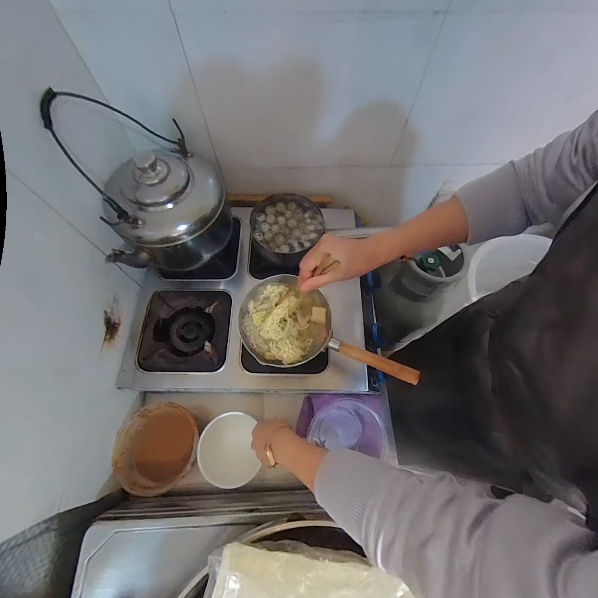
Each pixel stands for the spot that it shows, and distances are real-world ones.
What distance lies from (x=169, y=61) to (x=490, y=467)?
2.808 ft

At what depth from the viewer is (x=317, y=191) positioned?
2.550 ft

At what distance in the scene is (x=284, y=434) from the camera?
0.439m

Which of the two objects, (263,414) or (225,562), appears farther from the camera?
(263,414)

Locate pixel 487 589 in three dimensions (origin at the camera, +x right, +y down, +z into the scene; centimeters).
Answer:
(12.0, 18.5, 17.6)

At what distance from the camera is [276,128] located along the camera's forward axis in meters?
0.597

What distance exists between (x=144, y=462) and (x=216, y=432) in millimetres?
168

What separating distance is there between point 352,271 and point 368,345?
293 millimetres

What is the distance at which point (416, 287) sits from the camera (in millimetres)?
849

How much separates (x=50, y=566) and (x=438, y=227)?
73.6 cm

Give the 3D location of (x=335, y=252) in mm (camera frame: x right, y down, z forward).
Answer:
(51, -65, 384)

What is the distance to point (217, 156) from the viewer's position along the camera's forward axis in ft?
2.188

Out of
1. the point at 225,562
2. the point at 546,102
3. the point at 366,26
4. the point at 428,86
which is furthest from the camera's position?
the point at 546,102

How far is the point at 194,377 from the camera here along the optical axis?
570mm

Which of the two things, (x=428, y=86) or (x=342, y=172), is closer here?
(x=428, y=86)

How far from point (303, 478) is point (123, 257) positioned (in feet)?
1.513

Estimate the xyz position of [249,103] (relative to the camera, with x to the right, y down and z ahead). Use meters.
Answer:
(-0.096, -0.383, 0.540)

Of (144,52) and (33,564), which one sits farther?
(144,52)

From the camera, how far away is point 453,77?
1.832ft

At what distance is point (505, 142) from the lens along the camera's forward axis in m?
0.689

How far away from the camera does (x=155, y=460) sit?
589 mm

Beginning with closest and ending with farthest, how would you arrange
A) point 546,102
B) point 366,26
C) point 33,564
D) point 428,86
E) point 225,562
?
point 225,562 → point 33,564 → point 366,26 → point 428,86 → point 546,102

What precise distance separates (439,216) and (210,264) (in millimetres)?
482
